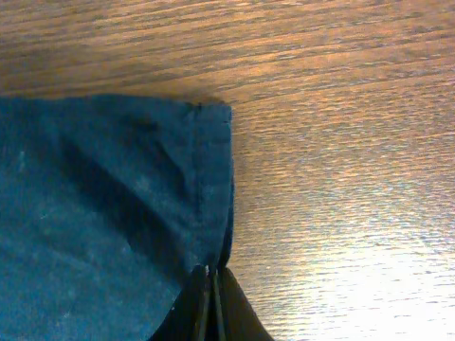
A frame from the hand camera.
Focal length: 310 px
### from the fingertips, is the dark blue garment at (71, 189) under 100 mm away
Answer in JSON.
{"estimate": true}

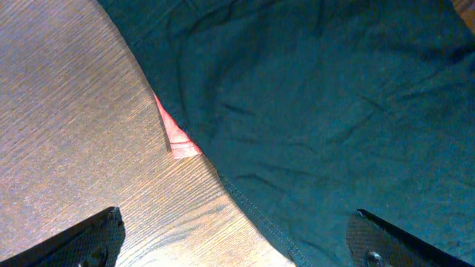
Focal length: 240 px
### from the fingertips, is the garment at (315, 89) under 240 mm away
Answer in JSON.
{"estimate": true}

